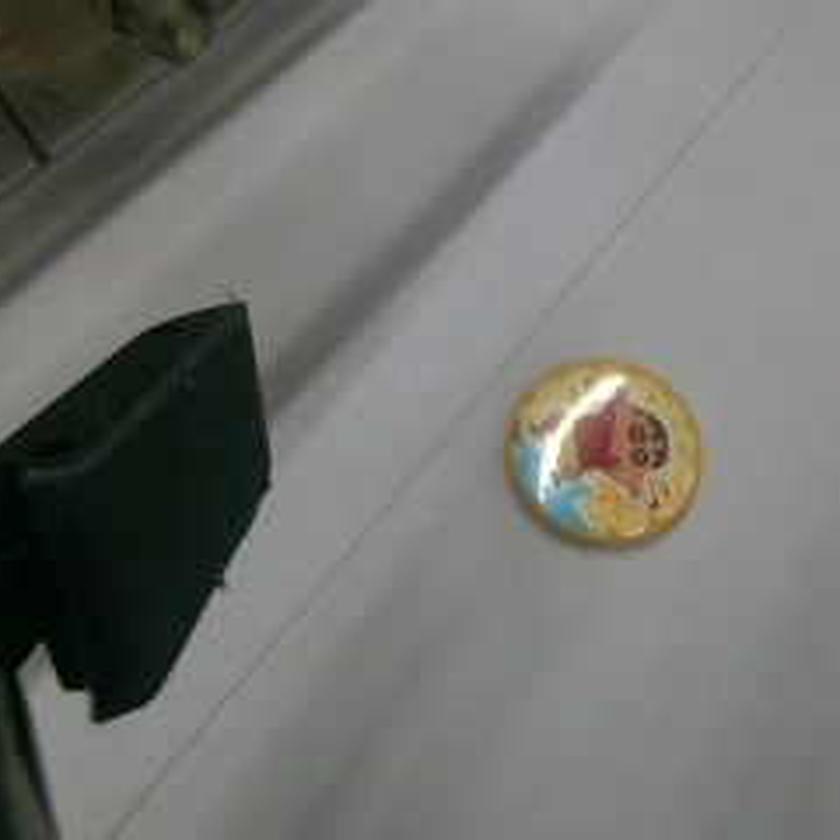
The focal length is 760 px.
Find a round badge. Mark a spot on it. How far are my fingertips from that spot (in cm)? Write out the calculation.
Where the fingertips would meet: at (551, 387), depth ≈ 10.8 cm
Round badge: at (603, 428), depth ≈ 17.1 cm
Ahead = object depth - fingertip depth = 17.1 - 10.8 = 6.3 cm
Right of the fingertips ≈ 1.4 cm
Down from the fingertips ≈ 0.6 cm
Straight-line distance = √(ahead² + right² + down²) = √(6.3² + 1.4² + 0.6²) = 6.5 cm
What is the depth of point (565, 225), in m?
0.198
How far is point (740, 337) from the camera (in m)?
0.190
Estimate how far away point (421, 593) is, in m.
0.159
